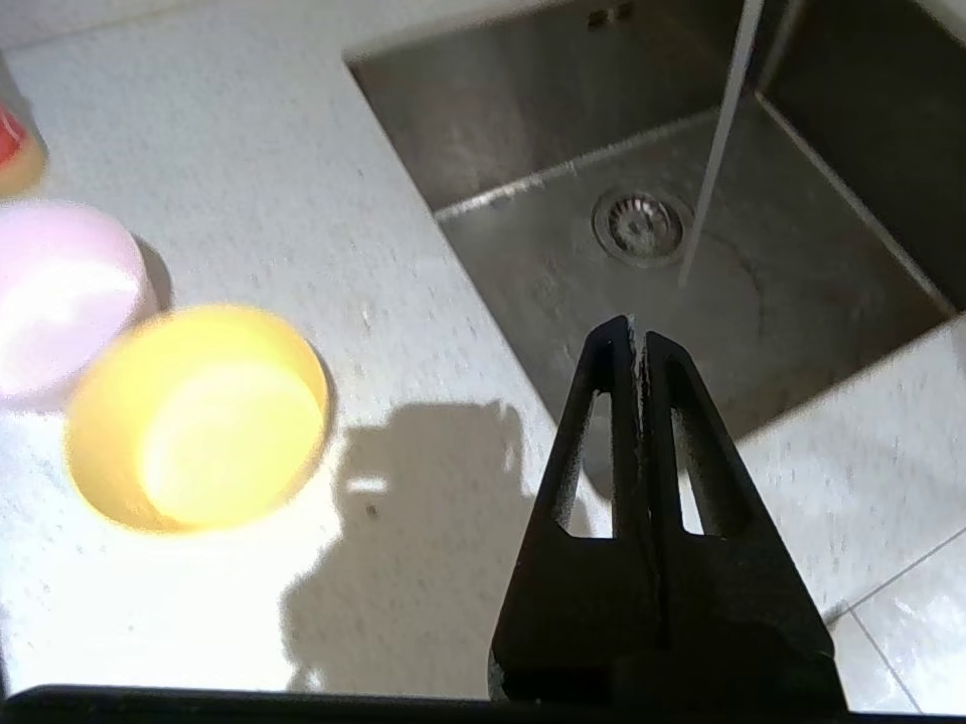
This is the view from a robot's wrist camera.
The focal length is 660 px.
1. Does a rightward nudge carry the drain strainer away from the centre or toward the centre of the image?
away from the centre
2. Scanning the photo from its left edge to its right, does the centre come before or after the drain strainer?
before
